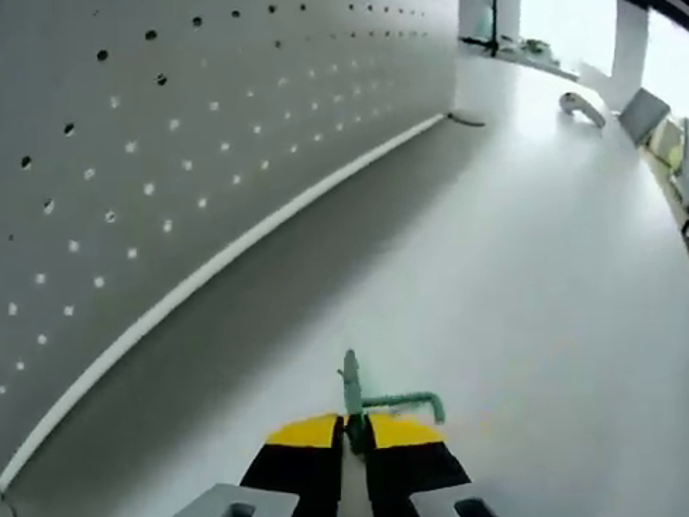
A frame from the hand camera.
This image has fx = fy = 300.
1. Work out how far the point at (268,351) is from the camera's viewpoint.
146 mm
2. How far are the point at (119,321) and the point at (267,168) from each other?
139 mm
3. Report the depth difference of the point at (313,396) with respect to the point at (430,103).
-210 mm
